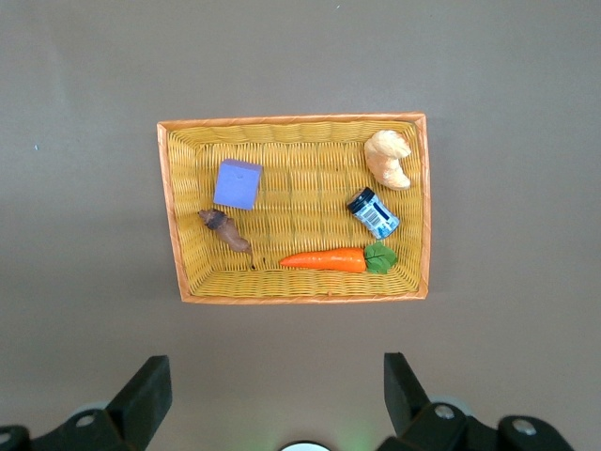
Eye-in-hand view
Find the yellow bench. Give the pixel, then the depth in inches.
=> Not in frame
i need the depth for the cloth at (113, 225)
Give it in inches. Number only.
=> No cloth in this image
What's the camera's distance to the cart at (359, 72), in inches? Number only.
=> Not in this picture
